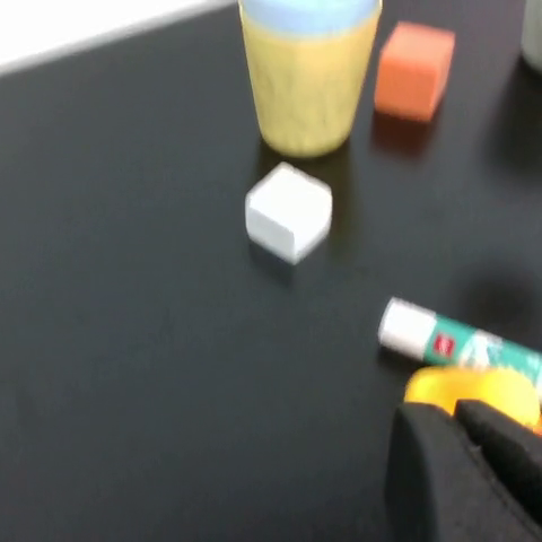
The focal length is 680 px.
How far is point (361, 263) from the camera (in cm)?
39.7
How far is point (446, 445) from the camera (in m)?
0.097
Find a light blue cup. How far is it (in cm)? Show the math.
Pixel: (291, 17)
Edges: (248, 18), (367, 18)
Apparent size = 367 - 248 = 119 px
True size: about 6.5 cm
Distance = focal length * true size / apparent size = 680 * 6.5 / 119 = 37.1 cm
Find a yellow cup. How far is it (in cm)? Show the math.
Pixel: (307, 79)
Edges: (251, 83), (364, 78)
Apparent size = sqrt((364 - 251)^2 + (83 - 78)^2) = 113 px
True size: about 6.9 cm
Distance = focal length * true size / apparent size = 680 * 6.9 / 113 = 41.5 cm
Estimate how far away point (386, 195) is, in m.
0.433
